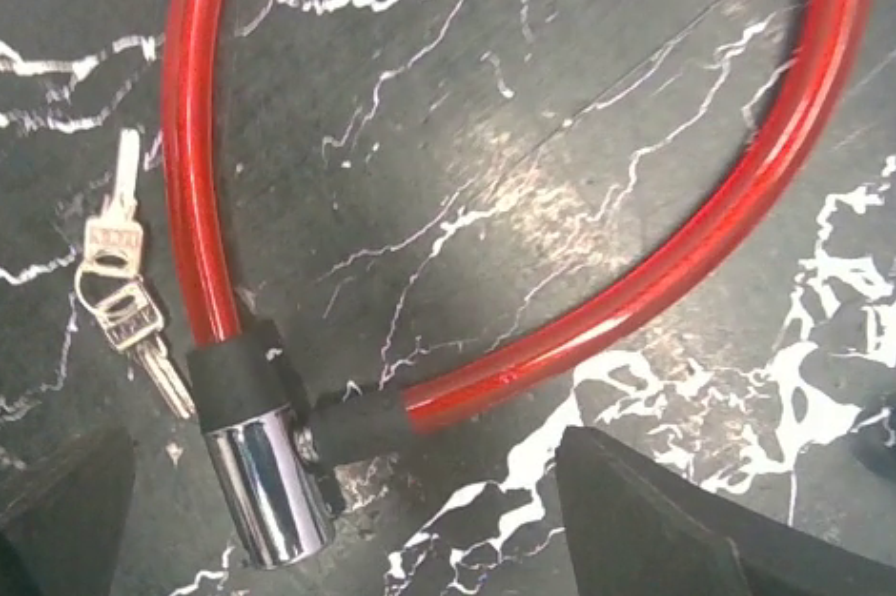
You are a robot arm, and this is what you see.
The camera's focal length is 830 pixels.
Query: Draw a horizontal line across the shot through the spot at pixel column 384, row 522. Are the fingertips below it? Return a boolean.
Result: false
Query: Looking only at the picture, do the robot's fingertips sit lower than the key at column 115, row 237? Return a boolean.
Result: true
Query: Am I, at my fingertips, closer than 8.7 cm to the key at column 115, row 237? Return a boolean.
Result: false
